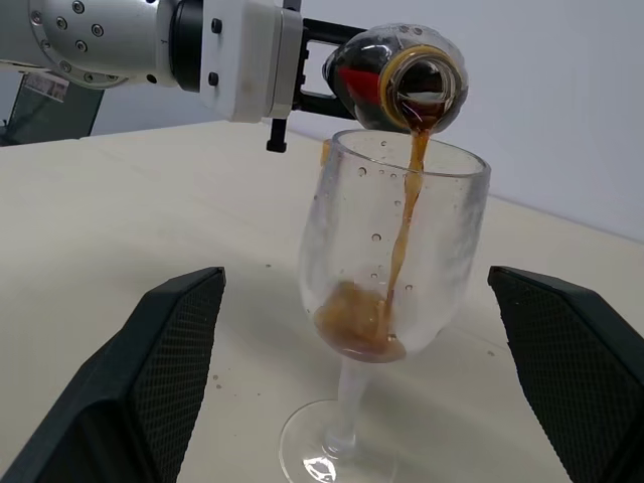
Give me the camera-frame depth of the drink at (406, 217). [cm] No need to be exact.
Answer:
14
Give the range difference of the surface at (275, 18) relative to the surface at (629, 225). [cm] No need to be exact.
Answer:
-39
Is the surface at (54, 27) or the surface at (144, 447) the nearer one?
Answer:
surface at (144, 447)
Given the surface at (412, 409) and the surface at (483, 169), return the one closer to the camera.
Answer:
surface at (483, 169)
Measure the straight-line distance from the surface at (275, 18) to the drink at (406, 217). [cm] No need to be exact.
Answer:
10
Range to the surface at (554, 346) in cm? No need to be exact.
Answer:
8
